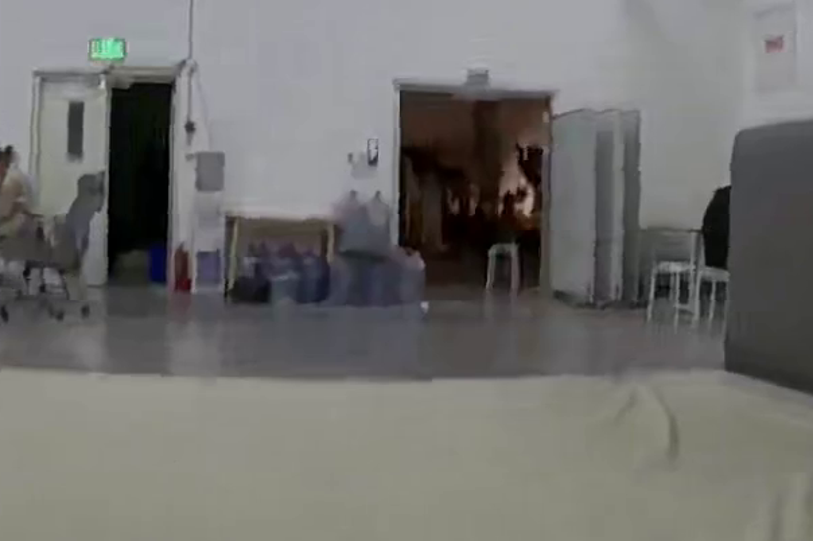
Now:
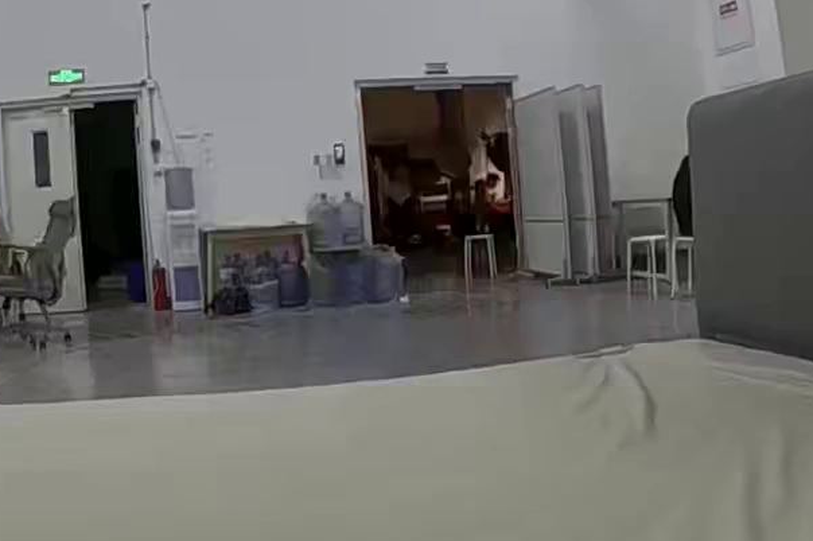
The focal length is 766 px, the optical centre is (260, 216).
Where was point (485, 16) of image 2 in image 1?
[529, 28]
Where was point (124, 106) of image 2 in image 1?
[163, 87]
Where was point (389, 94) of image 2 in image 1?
[428, 99]
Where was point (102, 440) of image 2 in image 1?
[120, 413]
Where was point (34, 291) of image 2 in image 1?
[55, 262]
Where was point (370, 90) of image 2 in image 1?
[410, 92]
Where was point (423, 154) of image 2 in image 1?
[454, 161]
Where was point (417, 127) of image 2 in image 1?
[452, 134]
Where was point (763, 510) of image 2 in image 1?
[786, 540]
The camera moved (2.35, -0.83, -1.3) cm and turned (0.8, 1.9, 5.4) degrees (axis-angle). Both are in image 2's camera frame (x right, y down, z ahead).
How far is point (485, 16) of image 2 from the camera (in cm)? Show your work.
Same point in image 1: (529, 28)
Lens distortion: too large to triangulate
Depth ≈ 752.3 cm
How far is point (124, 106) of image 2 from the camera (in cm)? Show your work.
Same point in image 1: (163, 87)
Lens distortion: small
With the camera's turn undone = (163, 87) rotated by (-0.8, -1.9, -5.4) degrees = (126, 108)
Disparity in x = 126 - 124 = 2 px, too small to triangulate
Depth ≈ 725.5 cm
